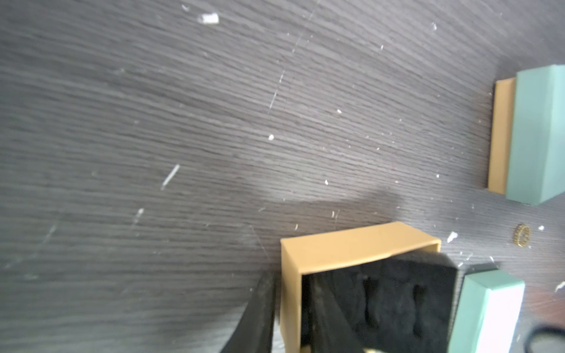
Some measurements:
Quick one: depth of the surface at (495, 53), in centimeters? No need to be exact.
13 centimeters
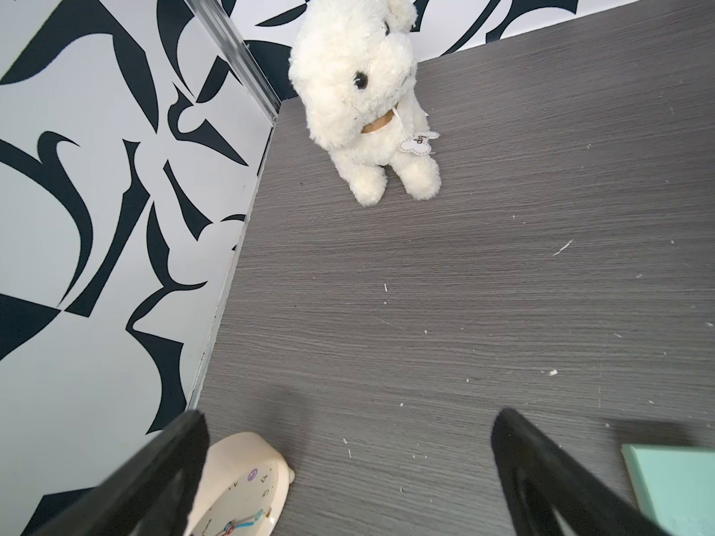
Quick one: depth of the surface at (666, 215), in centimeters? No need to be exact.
30 centimeters
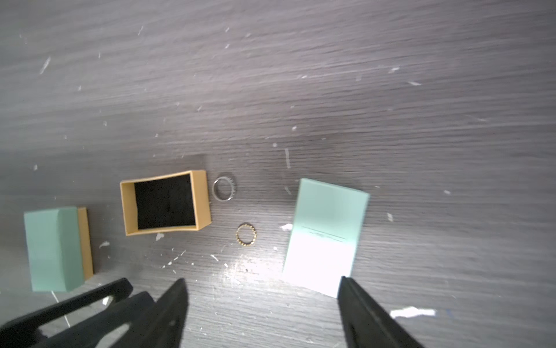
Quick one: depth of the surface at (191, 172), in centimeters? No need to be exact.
17 centimeters
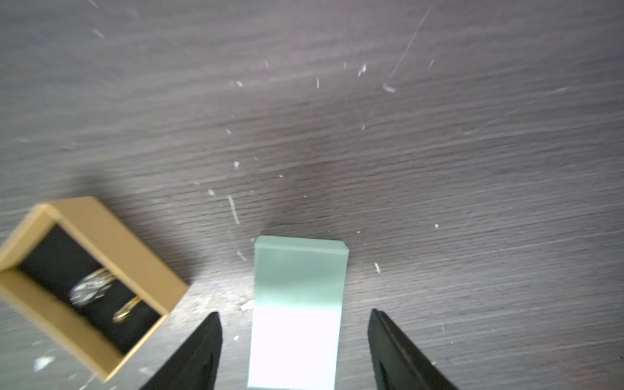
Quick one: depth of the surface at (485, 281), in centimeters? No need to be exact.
13 centimeters
